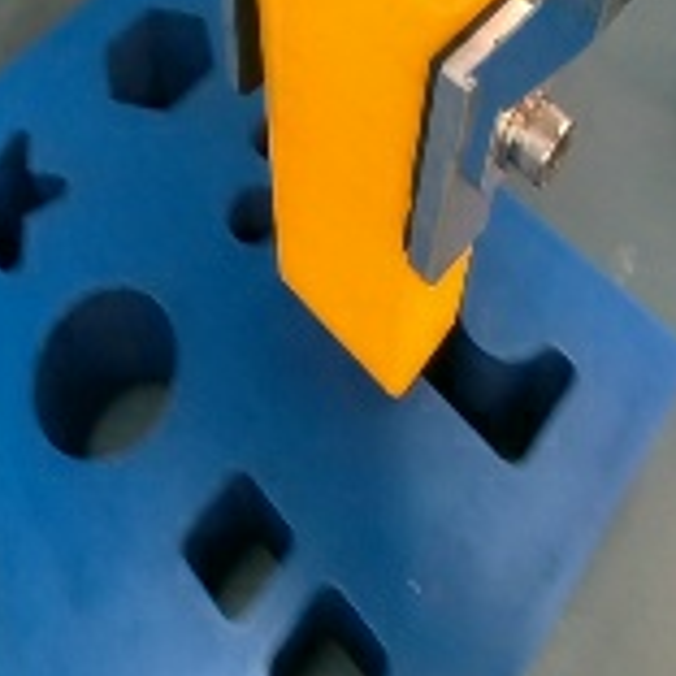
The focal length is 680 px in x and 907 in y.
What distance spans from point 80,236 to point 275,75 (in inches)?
4.01

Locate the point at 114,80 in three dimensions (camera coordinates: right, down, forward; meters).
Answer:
(-0.086, -0.074, 0.252)

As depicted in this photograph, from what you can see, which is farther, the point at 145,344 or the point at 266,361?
the point at 145,344

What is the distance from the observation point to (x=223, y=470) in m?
0.184

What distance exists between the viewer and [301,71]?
13.6 centimetres

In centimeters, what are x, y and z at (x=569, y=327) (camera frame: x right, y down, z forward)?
(6.7, -0.3, 20.0)

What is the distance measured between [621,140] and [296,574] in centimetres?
20.7

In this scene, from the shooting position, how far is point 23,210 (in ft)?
0.800

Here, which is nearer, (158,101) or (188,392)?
(188,392)

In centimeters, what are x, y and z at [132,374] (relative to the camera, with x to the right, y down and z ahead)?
(-7.4, 1.0, 24.2)

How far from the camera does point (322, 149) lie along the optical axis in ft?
0.473

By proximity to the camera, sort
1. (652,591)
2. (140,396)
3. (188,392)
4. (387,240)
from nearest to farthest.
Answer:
(387,240) < (188,392) < (652,591) < (140,396)

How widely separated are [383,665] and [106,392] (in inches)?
4.92

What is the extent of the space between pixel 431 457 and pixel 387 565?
0.99 inches

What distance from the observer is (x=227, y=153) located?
0.226m

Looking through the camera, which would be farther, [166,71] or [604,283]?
[166,71]

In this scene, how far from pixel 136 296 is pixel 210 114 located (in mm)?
58

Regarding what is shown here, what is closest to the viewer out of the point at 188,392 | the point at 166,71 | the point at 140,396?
the point at 188,392

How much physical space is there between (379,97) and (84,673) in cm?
12.4

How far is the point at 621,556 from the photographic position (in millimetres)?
227

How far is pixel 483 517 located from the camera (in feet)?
0.590

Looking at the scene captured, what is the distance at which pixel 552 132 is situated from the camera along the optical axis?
0.347ft

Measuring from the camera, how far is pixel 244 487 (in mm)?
191
